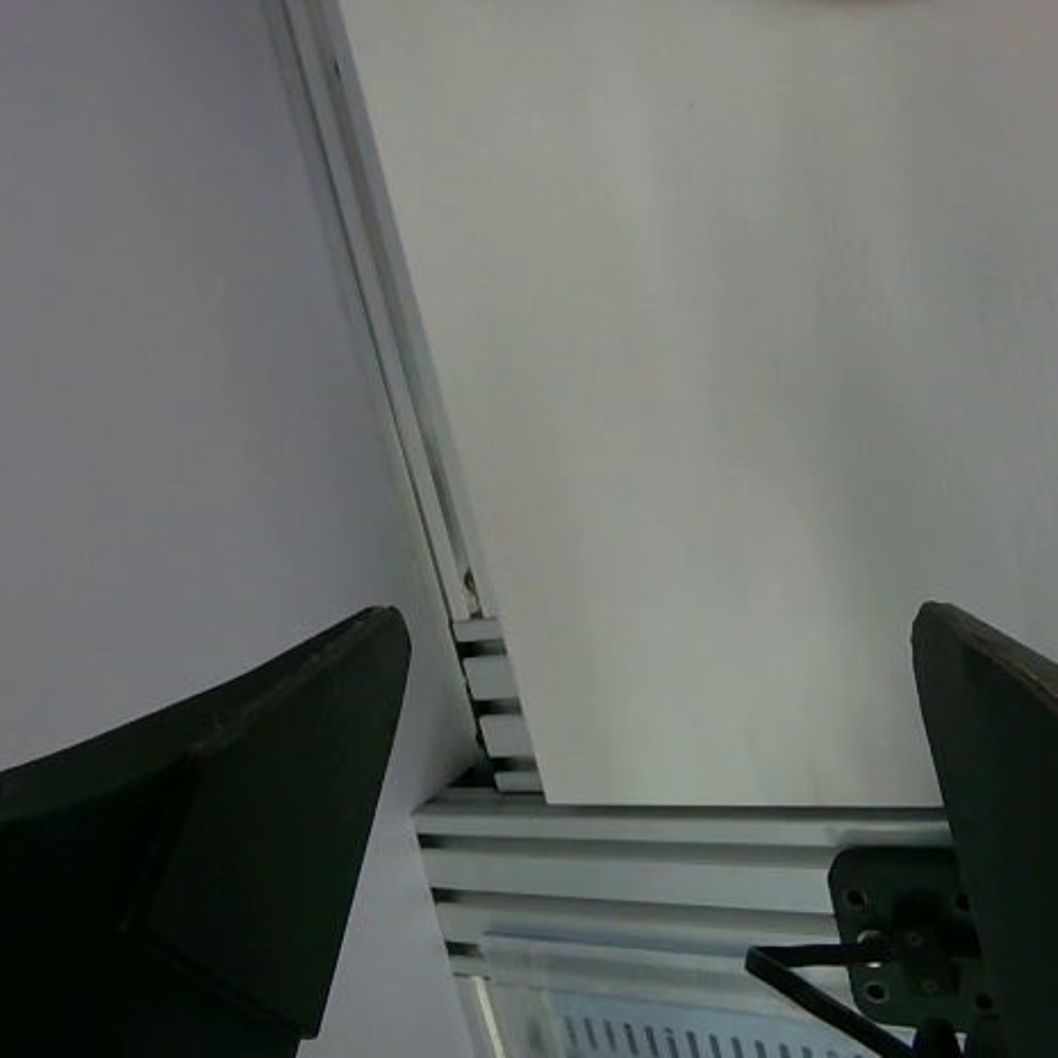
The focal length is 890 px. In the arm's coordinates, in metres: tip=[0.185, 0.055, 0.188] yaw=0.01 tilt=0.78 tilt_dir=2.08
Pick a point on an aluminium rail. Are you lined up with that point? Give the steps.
Aluminium rail: at (640, 842)
Where the gripper would land, going straight down: (876, 474)
Error right in the picture ~ -0.094 m
Error up in the picture ~ -0.166 m
Picture right, in the arm's axes = (cos(yaw), sin(yaw)) = (cos(0.01), sin(0.01)) = (1.000, 0.010)
Picture up, in the arm's axes = (-sin(yaw), cos(yaw)) = (-0.010, 1.000)
Move = error right * picture right + error up * picture up = -0.094 * (1.000, 0.010) + (-0.166) * (-0.010, 1.000) = (-0.092, -0.167) m
New position = tip + move = (0.185, 0.055) + (-0.092, -0.167) = (0.093, -0.112) m
Length of the move = sqrt((-0.092)**2 + (-0.167)**2) = 0.191 m
Lined up (within 0.02 m)? 0.191 >= 0.02, so no
